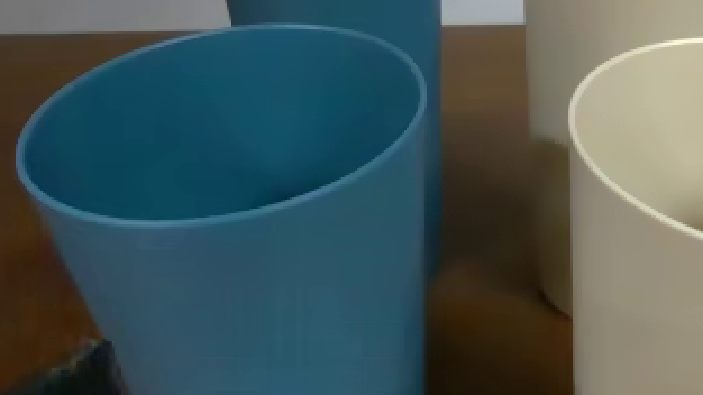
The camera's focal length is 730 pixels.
**What's the camera's distance to the point at (277, 70)?
1: 10.2 cm
2: 20.4 cm**
2

**I need to know: is the point at (495, 108) nearer the camera than the point at (414, 160) is?
1: No
2: Yes**
1

**What's the distance to the point at (227, 108) from the camera position?
1: 21.1 cm
2: 12.9 cm**
1

**Which would the camera see as farther away: the point at (636, 360) or the point at (587, 355)?
1: the point at (636, 360)
2: the point at (587, 355)**
2

**How distant is the point at (414, 160) from the point at (636, 360)?
1: 2.2 cm
2: 1.3 cm
3: 3.6 cm
4: 6.2 cm**
4

**How far are the point at (16, 335) and the point at (227, 108) from each other?
1: 33.5 cm
2: 21.4 cm**
2

**How much is the distance from the point at (587, 355) to the point at (277, 70)?
1: 11.0 cm
2: 7.3 cm**
1

**How far does the camera sit from the point at (16, 335)?
1: 11.0 cm
2: 20.2 cm
3: 67.9 cm
4: 37.0 cm**
4

